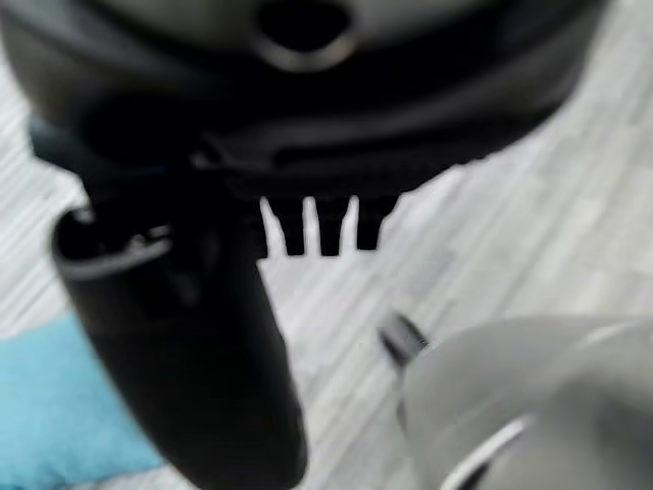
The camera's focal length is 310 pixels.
1. Give an estimate of the distance between the surface at 551,279 and the surface at 545,238.
Roughly 8.2 centimetres.
2. Give an estimate of the distance between the surface at 15,282 and the surface at 472,133.
Roughly 124.8 centimetres.
3. Give an estimate of the distance between the surface at 290,230 and the surface at 152,397.
Roughly 7.7 centimetres.
